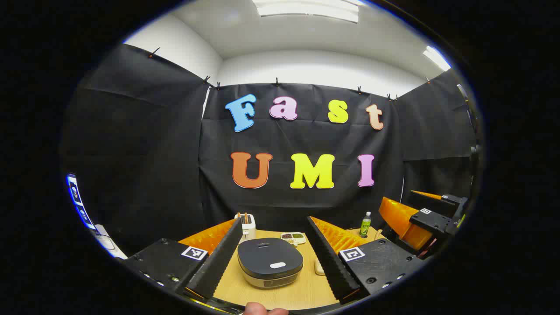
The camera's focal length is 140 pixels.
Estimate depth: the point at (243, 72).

About 57.3 inches

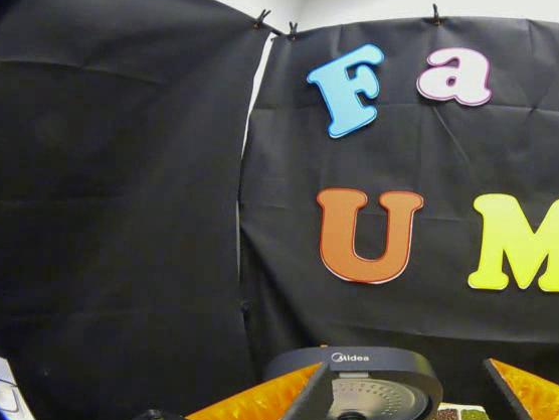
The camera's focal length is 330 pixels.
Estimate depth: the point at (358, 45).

About 40.8 inches

